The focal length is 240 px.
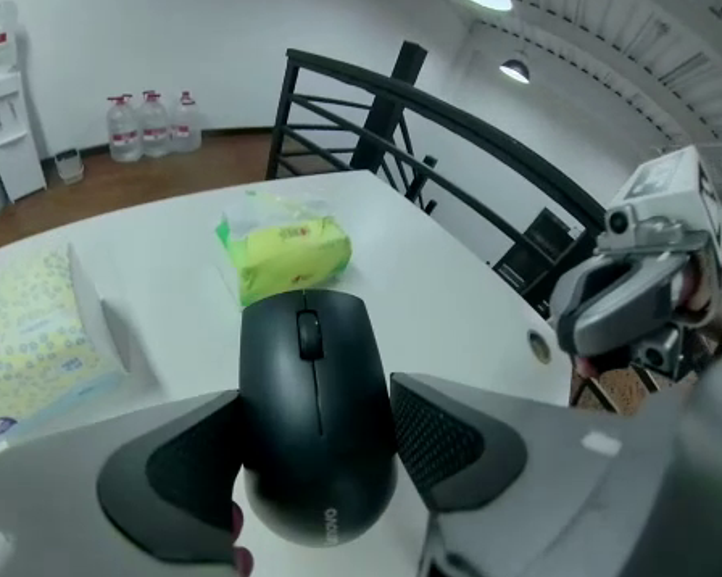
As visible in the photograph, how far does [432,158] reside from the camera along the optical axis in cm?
336.4

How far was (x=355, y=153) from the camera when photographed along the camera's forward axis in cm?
194.1

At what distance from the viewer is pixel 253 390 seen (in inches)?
3.75

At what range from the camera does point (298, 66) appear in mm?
909

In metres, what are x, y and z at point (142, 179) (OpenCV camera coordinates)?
(-1.560, -0.783, 1.214)

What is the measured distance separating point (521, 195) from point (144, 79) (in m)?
4.77

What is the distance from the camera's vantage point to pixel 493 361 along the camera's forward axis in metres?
0.33

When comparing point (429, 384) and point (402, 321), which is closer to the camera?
point (429, 384)

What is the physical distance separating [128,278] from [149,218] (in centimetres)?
10.2

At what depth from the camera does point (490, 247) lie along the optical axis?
374.5 cm

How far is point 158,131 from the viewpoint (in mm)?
1295

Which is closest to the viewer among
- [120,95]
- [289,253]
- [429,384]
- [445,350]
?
[429,384]

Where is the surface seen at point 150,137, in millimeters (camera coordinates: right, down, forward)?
(-1649, -1216, 1274)

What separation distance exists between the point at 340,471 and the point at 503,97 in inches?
213.69

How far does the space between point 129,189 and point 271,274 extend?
1866mm

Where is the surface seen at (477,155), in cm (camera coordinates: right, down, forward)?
(192.7, -203.0, 348.3)

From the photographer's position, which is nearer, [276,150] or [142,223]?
[142,223]

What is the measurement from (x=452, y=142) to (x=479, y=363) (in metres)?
4.38

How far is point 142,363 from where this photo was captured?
0.15 meters

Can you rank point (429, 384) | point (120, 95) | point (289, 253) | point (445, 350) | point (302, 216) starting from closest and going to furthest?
point (429, 384) → point (289, 253) → point (302, 216) → point (445, 350) → point (120, 95)

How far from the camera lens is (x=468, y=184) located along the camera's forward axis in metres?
3.67

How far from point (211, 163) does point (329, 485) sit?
2.29 meters

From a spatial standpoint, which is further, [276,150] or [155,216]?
[276,150]
